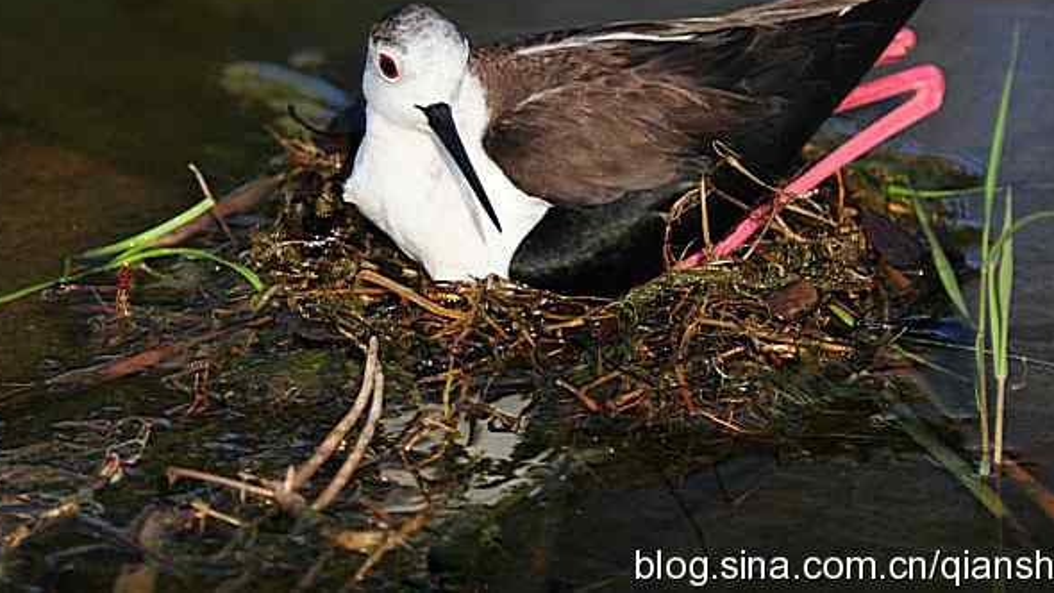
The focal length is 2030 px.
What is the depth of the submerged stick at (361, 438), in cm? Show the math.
Endpoints: (384, 375), (321, 511)
Actual size ≈ 29.7 cm
Size in pixels = √((384 - 321)² + (511 - 375)²) = 150 px
Depth = focal length × actual size / size in pixels = 2030 × 29.7 / 150 = 401.9 cm
